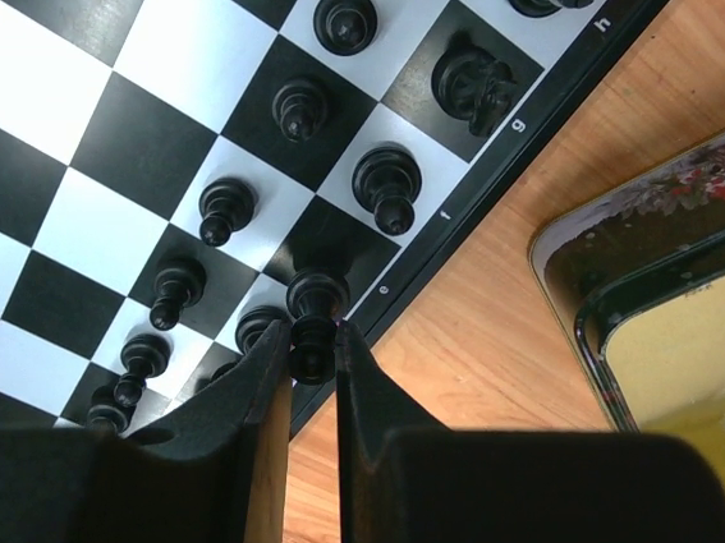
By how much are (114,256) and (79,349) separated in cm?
4.1

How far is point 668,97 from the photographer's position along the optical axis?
0.169m

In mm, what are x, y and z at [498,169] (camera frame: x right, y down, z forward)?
(39, -29, 159)

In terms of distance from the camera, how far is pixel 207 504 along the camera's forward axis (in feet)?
0.163

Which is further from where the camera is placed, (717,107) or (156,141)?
(717,107)

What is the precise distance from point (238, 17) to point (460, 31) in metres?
0.056

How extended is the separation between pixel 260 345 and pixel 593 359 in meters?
0.090

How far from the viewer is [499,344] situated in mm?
212

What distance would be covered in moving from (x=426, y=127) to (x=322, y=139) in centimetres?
2.9

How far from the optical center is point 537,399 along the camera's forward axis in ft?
0.743

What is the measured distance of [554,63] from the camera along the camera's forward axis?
0.145 m

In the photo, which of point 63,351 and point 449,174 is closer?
point 449,174

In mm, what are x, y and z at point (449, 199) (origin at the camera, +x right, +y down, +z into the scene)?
(25, -21, 163)

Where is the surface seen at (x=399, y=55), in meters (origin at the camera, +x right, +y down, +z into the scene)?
(0.010, -0.056, 0.142)

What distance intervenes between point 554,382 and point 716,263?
0.098 meters

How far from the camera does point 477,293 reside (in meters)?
0.200

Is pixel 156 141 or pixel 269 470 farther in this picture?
pixel 156 141

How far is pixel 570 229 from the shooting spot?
0.579 ft

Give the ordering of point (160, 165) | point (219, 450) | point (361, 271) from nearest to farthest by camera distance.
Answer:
point (219, 450) < point (160, 165) < point (361, 271)

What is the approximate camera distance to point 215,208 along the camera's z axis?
151mm

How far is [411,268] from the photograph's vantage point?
0.571 ft

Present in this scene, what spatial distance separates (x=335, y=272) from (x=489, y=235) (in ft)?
0.188

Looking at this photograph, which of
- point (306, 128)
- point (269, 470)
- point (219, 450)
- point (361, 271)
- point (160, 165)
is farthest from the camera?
point (361, 271)
